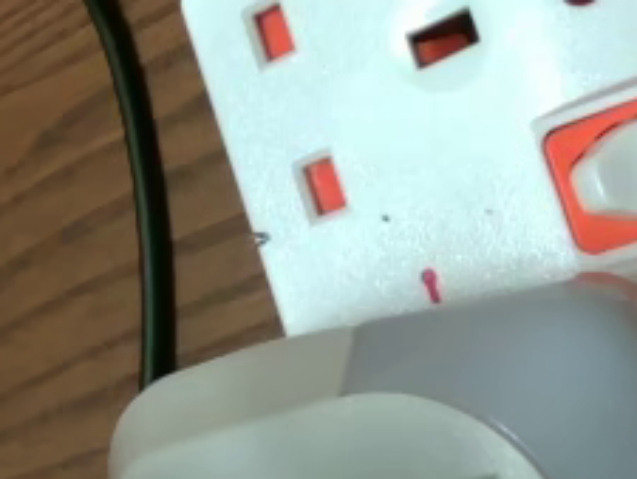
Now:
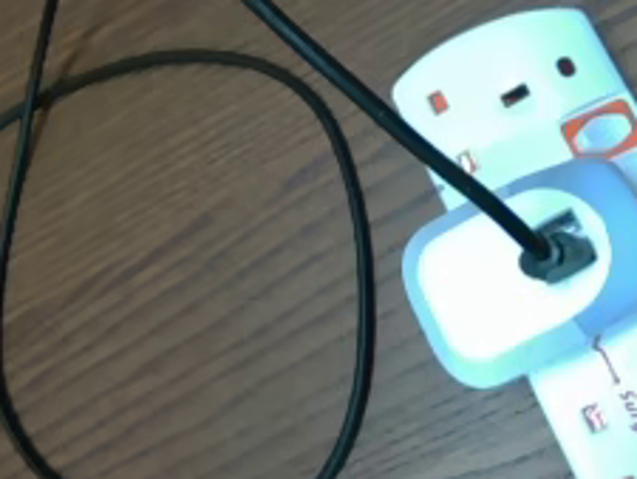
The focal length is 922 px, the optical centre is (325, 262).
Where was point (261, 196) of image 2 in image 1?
[3, 156]
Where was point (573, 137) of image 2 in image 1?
[569, 172]
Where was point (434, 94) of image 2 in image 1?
[267, 11]
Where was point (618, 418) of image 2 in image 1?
out of view
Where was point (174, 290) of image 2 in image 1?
out of view
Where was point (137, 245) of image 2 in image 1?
out of view
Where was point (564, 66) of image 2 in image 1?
out of view
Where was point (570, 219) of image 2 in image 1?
out of view
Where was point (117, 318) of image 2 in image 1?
out of view
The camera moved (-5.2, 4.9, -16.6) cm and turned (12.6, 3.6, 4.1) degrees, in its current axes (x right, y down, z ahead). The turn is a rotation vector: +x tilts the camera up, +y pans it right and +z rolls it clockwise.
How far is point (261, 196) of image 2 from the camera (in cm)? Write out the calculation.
Same point in image 1: (3, 156)
Lens distortion: small
Corrected for the turn = (3, 156) rotated by (-12.6, -3.6, -4.1) degrees = (-64, 385)
Parallax in x = -64 - 261 = -325 px
Pixels from centre = -64 - 325 = -389 px
Depth = (focal length * move right - pixels from centre * move ahead) / parallax = (922 * (-5.2) - (-389) * (-16.6)) / (-325) = (-4794.4 - 6457.4) / (-325) = -11251.8 / (-325) = 34.6 cm
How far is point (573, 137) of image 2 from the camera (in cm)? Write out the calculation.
Same point in image 1: (569, 172)
Lens distortion: small
Corrected for the turn = (569, 172) rotated by (-12.6, -3.6, -4.1) degrees = (508, 360)
Parallax in y = 360 - 137 = 223 px
Pixels from centre = 360 - 262 = 98 px
Depth = (focal length * move down - pixels from centre * move ahead) / parallax = (922 * 4.9 - 98 * (-16.6)) / 223 = (4517.8 - (-1626.8)) / 223 = 6144.6 / 223 = 27.6 cm
